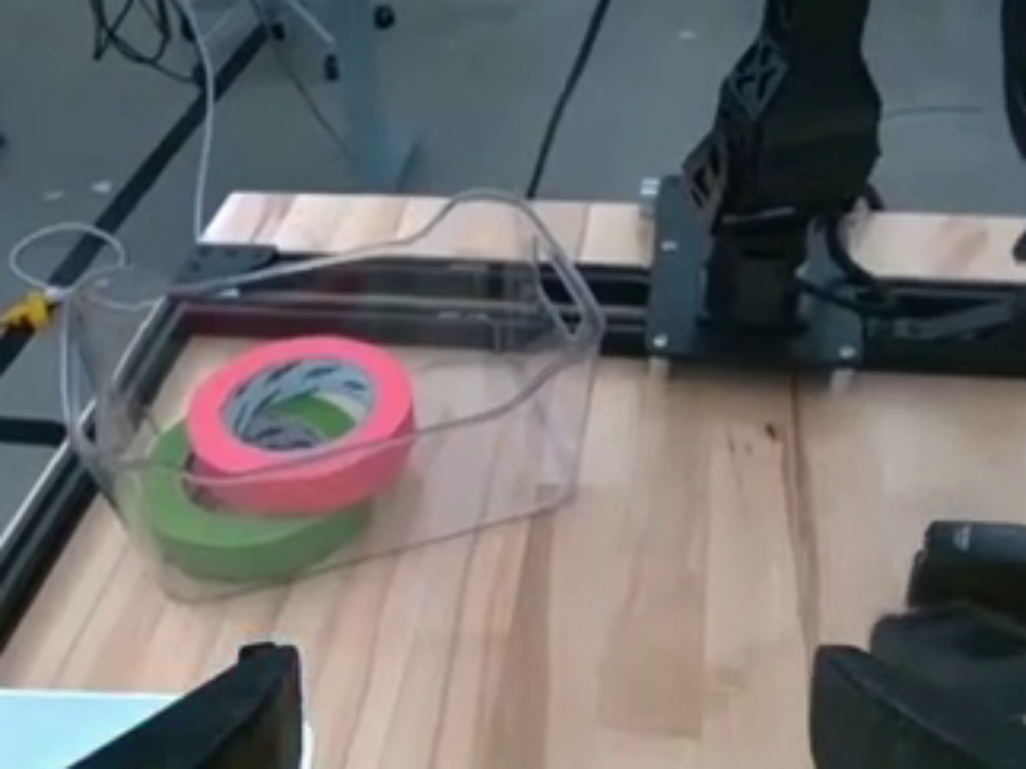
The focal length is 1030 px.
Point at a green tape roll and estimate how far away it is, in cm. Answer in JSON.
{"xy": [233, 548], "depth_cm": 51.5}
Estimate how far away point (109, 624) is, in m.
0.518
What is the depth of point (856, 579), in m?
0.508
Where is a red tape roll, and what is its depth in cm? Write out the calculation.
Pixel: (277, 481)
Edge pixels: (185, 425), (414, 425)
Span in the image = 414 - 185 = 229 px
Actual span ≈ 12.0 cm
Depth = focal length · actual span / span in the image = 1030 · 12.0 / 229 = 54.0 cm
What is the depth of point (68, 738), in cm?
39.9
